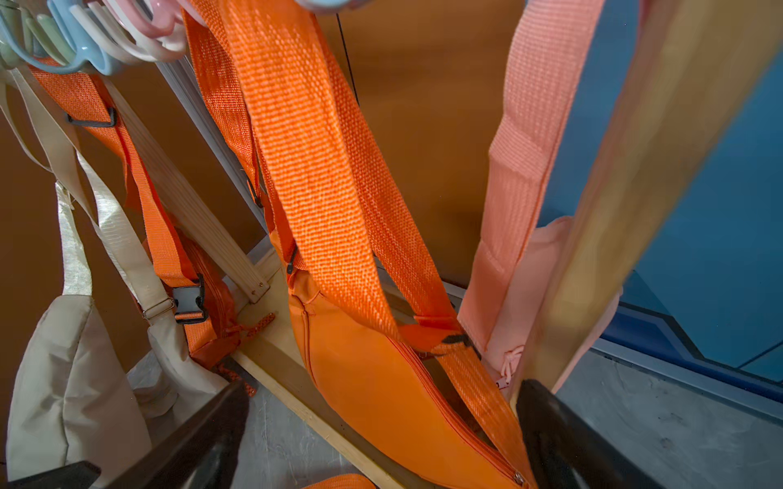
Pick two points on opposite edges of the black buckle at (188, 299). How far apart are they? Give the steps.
Physical span ≈ 4.1 cm
Edge pixels: (174, 302), (204, 297)
Span in the image = √((204 - 174)² + (302 - 297)²) = 30 px
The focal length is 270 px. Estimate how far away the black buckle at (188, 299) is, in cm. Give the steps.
Distance from the camera = focal length · physical span / span in the image = 270 · 4.1 / 30 = 36.9 cm
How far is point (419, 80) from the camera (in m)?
0.32
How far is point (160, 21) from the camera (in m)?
0.16
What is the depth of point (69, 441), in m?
0.29
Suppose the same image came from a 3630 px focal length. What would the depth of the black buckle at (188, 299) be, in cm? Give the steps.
Distance from the camera = focal length · physical span / span in the image = 3630 · 4.1 / 30 = 496.1 cm
